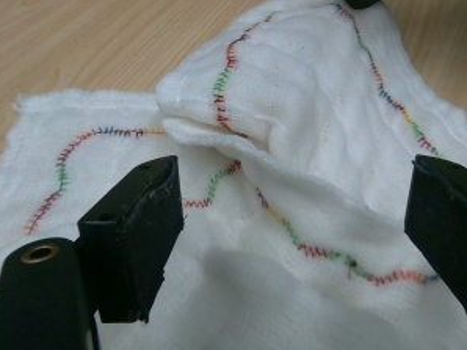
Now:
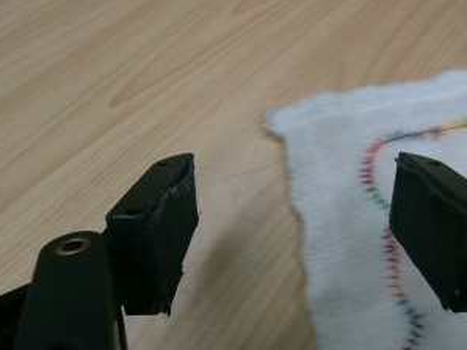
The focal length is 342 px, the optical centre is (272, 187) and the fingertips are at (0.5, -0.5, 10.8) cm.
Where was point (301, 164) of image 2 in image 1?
[22, 137]
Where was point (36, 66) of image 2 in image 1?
out of view
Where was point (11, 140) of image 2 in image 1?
out of view
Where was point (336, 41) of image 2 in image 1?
[60, 53]
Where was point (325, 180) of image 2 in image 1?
[31, 152]
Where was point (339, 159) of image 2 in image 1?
[53, 139]
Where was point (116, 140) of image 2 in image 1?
out of view
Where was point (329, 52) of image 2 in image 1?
[52, 62]
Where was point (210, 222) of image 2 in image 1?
out of view
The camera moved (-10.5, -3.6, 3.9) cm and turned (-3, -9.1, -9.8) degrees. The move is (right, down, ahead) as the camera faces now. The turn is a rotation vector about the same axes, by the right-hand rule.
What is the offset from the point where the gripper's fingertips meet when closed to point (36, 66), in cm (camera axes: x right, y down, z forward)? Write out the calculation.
Match in image 1: out of view, so can't triangulate
Estimated depth ≈ 15.6 cm
Right of the camera ≈ -10.9 cm
Down from the camera ≈ -5.6 cm
From the fingertips = (right, down, depth) - fingertips = (-10.9, -5.6, 15.6) - (0.5, -0.5, 10.8) = (-11.4, -5.1, 4.8) cm
Between the fingers? no
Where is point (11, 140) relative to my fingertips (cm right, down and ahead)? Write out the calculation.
Match in image 1: out of view, so can't triangulate
Estimated depth ≈ 13.8 cm
Right of the camera ≈ -10.7 cm
Down from the camera ≈ -1.9 cm
From the fingertips = (right, down, depth) - fingertips = (-10.7, -1.9, 13.8) - (0.5, -0.5, 10.8) = (-11.2, -1.4, 3.0) cm
Between the fingers? no
